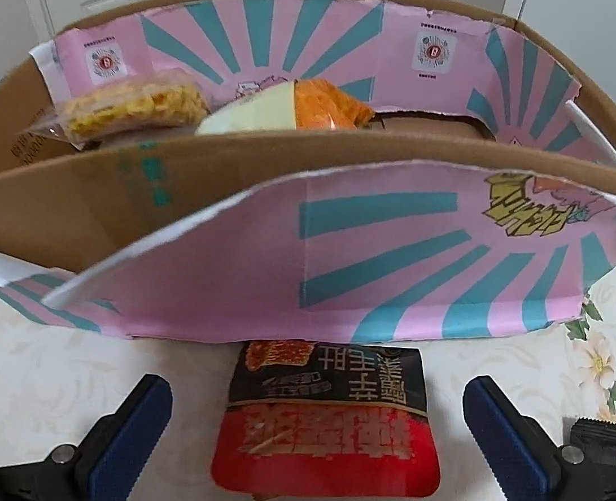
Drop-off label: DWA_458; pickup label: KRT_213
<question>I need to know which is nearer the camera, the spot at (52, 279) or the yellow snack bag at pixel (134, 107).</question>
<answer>the spot at (52, 279)</answer>
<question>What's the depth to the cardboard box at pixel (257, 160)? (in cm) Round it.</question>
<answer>7 cm</answer>
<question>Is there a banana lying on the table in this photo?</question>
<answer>No, there isn't one.</answer>
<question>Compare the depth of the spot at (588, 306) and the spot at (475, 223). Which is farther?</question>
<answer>the spot at (588, 306)</answer>
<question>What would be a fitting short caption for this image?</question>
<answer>Snack packets in and around an open cardboard box</answer>
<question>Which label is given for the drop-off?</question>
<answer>The drop-off label is DWA_458.</answer>
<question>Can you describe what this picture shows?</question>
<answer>An open cardboard box with a pink and teal striped lining holds packaged items, while a red and black packet lies on the table between two gripper fingers.</answer>
